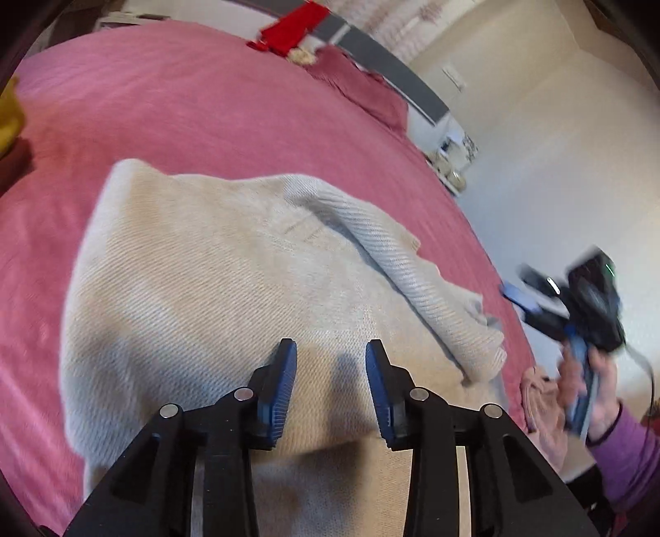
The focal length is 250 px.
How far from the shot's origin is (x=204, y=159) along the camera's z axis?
0.235 meters

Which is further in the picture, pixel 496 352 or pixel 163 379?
pixel 496 352

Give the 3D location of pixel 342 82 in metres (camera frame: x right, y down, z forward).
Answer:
(0.073, -1.020, 1.035)

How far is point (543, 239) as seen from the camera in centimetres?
119.7

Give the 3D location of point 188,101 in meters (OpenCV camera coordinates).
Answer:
(-0.216, -0.273, 0.277)

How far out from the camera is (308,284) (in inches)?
6.37

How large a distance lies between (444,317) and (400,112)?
1.504m

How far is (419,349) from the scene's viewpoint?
0.620 feet

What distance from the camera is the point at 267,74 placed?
0.586 metres

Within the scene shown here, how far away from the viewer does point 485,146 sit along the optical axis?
1588mm

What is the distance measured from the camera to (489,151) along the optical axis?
61.42 inches

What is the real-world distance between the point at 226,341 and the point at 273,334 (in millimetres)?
26

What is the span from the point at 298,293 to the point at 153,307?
0.276ft

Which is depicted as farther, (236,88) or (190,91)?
(236,88)

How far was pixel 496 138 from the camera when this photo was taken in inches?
58.91

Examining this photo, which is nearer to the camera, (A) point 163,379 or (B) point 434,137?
(A) point 163,379

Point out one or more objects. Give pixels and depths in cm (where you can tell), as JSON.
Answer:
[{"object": "ribbed sleeve", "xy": [395, 264], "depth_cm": 20.6}, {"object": "pinkish garment", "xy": [540, 400]}, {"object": "red garment", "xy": [288, 24]}, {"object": "pink bed cover", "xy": [173, 103], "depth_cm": 25.5}, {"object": "beige knit sweater", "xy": [198, 281], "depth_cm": 11.4}, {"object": "pink pillow", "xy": [354, 86], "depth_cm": 106.4}]

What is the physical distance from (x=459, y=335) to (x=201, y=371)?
19.8 cm
